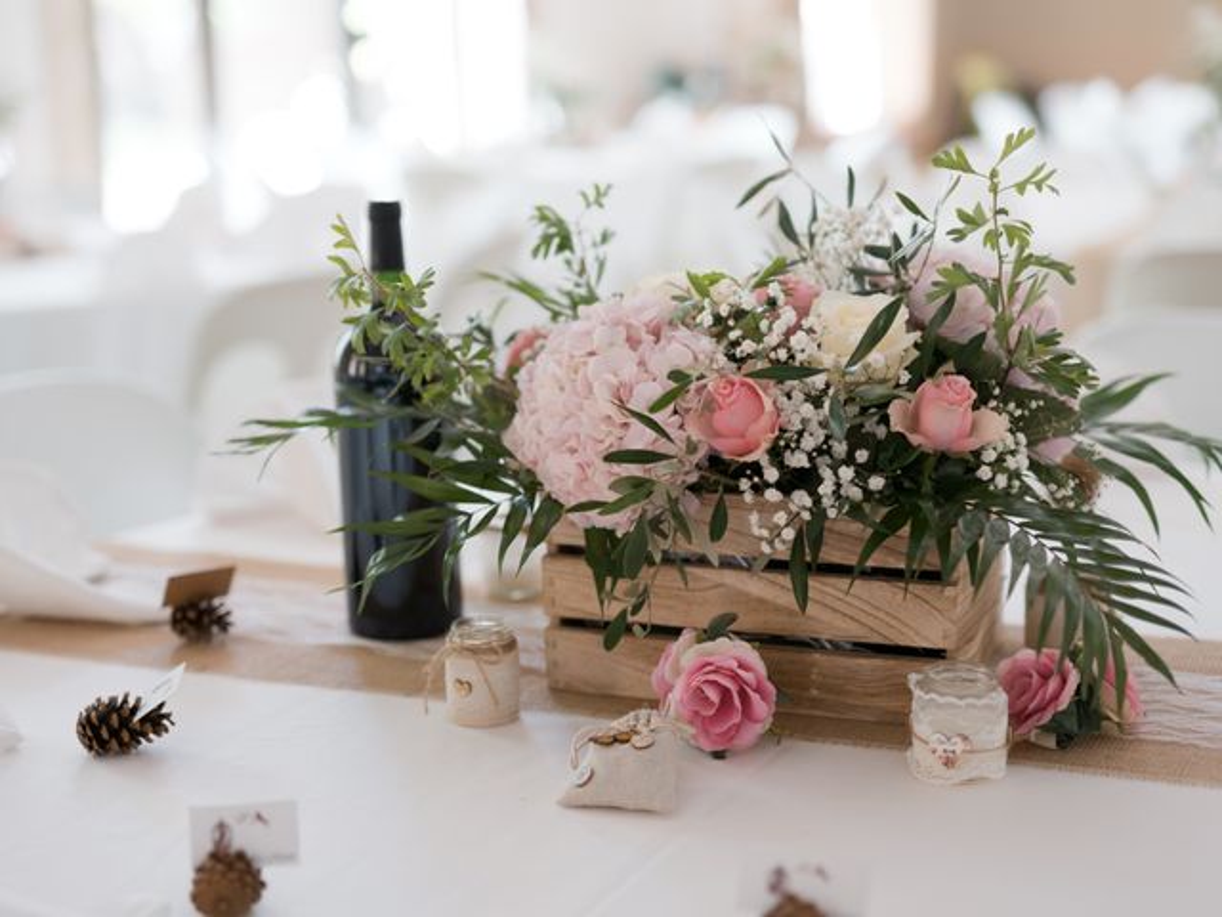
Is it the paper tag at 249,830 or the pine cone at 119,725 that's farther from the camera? the pine cone
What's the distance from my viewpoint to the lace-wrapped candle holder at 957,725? 1.40 metres
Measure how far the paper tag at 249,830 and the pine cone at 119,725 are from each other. 0.23 metres
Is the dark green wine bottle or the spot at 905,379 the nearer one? the spot at 905,379
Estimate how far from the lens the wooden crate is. 1.50 metres
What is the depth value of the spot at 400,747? 1.49 metres
